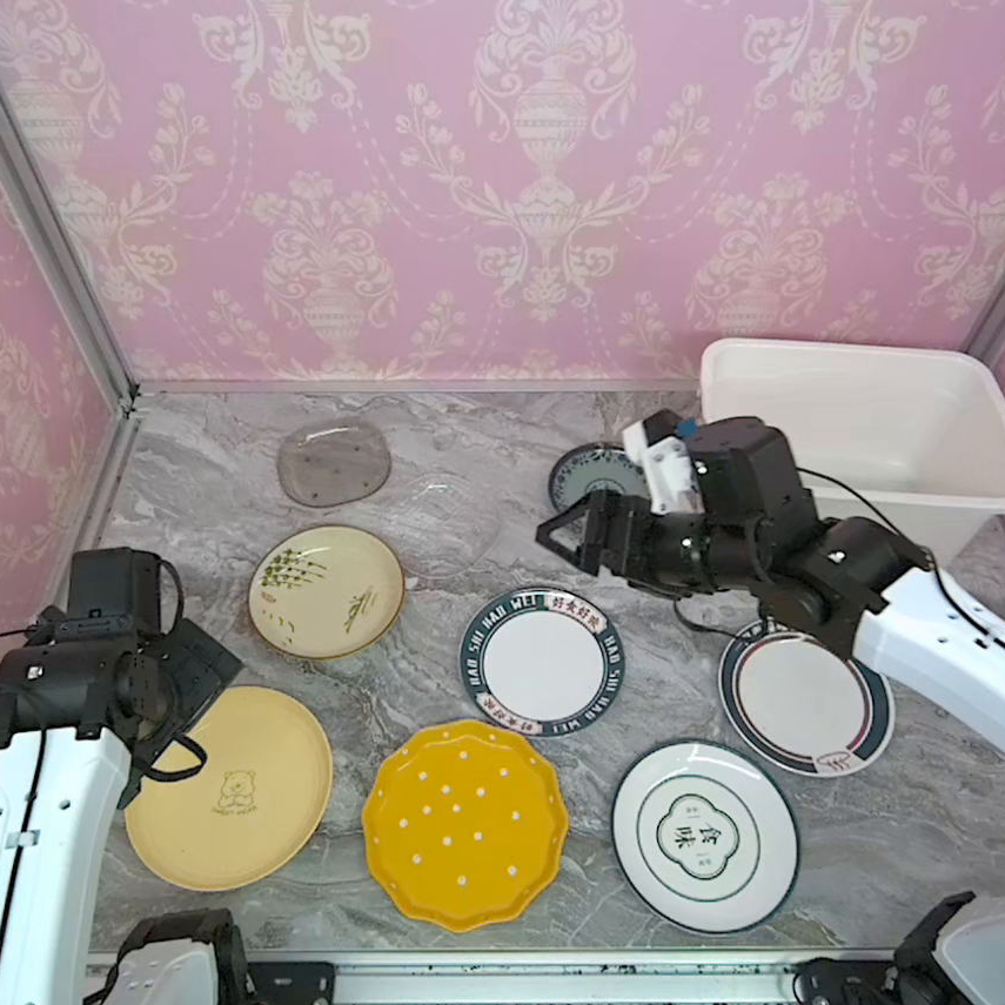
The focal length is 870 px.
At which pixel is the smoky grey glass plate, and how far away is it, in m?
(326, 463), 1.151 m
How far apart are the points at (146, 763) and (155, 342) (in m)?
0.72
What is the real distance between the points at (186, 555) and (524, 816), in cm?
51.2
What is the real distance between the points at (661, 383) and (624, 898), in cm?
70.8
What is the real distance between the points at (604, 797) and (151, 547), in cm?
61.4
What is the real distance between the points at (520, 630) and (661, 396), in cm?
42.5
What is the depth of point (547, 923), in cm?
80.3
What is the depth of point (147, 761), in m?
0.66
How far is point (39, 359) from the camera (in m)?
1.06
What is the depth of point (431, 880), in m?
0.81
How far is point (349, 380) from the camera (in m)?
1.27
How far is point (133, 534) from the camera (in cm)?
108.4
